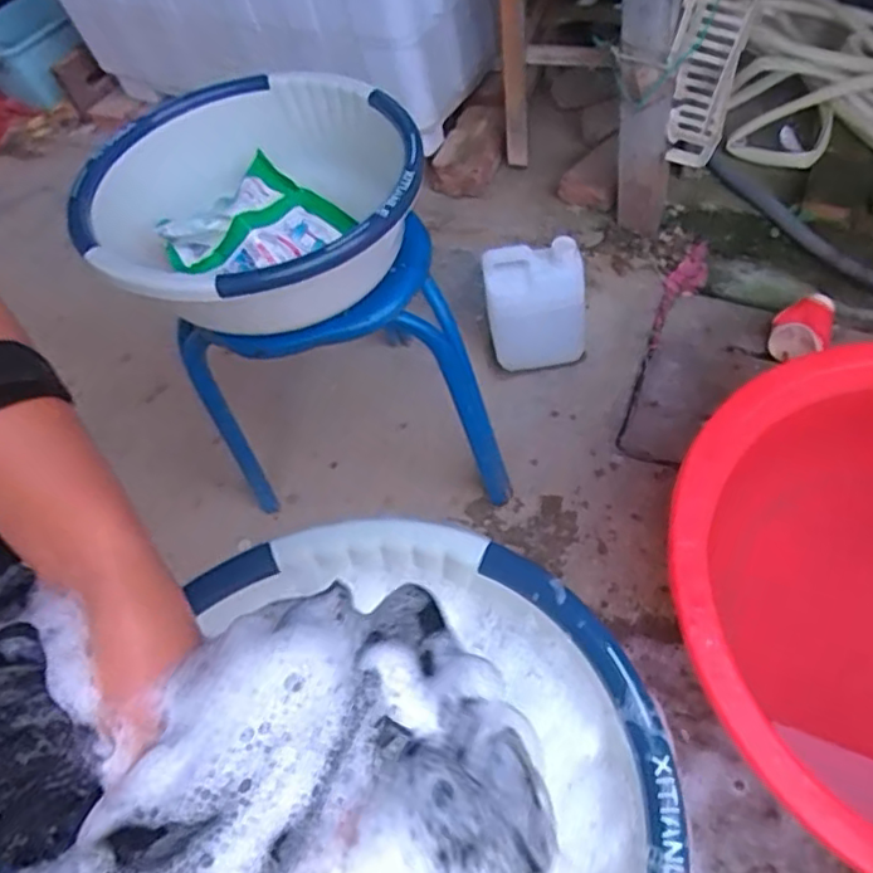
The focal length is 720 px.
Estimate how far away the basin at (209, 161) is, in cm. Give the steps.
Edge pixels: (67, 202), (415, 202)
Actual size ≈ 37.3 cm
Size in the image = 415 - 67 = 348 px
Distance = focal length * actual size / size in the image = 720 * 37.3 / 348 = 77.2 cm
